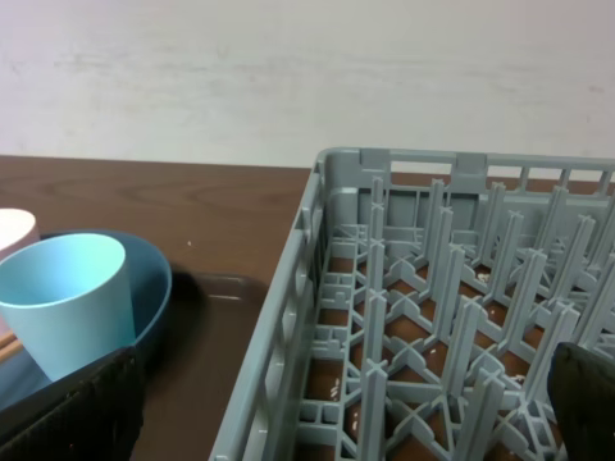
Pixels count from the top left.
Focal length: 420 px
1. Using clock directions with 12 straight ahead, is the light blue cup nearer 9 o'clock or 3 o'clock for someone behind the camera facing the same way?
9 o'clock
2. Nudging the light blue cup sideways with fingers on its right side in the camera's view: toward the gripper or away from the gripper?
Away from the gripper
